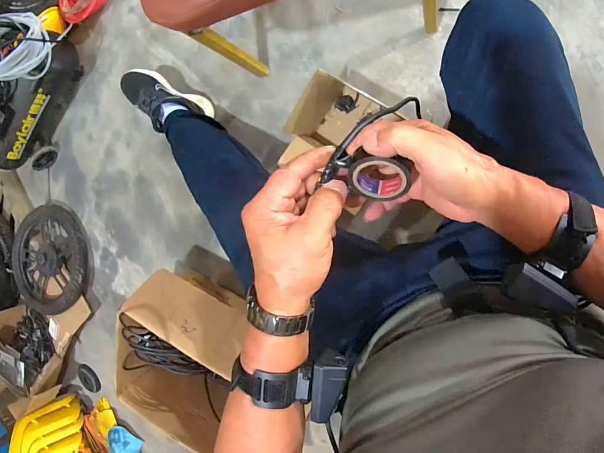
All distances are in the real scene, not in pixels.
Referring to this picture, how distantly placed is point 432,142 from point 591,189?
207 mm

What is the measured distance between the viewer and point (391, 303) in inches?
15.97

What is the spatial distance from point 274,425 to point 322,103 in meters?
0.617

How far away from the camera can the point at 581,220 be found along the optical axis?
0.770 feet

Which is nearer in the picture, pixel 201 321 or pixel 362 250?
pixel 362 250

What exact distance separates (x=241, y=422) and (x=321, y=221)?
0.655 feet

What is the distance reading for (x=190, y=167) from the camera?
2.415 ft

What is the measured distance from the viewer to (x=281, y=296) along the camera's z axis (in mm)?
293

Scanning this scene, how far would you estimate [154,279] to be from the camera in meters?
0.824

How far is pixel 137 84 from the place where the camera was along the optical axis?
2.743 ft

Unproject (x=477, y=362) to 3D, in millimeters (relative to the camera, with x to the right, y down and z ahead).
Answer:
(129, 101, 244)

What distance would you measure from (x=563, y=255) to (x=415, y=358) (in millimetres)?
152

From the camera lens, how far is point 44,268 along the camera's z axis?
1150 millimetres

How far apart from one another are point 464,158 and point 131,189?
1053 mm

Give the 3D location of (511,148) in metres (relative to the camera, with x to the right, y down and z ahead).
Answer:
(0.208, -0.082, 0.330)

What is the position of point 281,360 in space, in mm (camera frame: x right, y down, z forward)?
(-19, 114, 309)

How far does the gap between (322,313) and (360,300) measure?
0.059 m

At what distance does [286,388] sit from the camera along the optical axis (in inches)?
12.20

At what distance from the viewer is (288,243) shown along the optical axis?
10.97 inches
